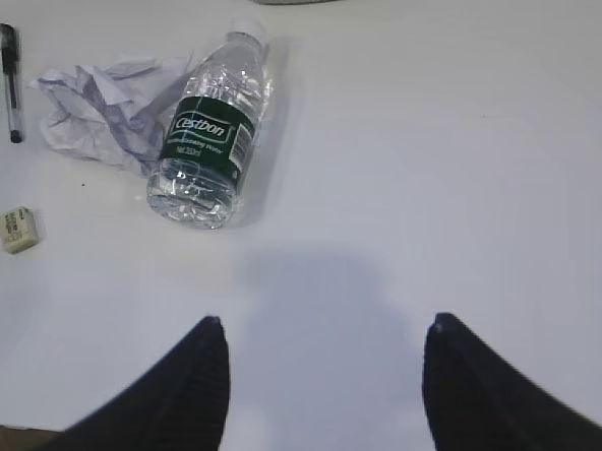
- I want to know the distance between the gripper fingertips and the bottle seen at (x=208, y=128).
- The fingertips are 26.0 centimeters from the bottle seen at (x=208, y=128).
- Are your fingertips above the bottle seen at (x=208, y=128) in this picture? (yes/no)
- No.
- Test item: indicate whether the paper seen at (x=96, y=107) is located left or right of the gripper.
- Left, I think.
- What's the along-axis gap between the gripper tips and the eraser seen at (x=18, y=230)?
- Close to 26.1 centimeters.
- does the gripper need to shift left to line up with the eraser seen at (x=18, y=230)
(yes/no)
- Yes
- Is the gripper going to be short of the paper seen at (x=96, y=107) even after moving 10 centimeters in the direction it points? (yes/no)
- Yes
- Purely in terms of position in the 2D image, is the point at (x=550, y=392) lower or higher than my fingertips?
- The point at (x=550, y=392) is lower in the 2D image.
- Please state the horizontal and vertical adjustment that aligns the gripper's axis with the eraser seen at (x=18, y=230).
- To center the eraser seen at (x=18, y=230) on the tool axis, the gripper moves 23.1 centimeters to the left and 9.3 centimeters down.
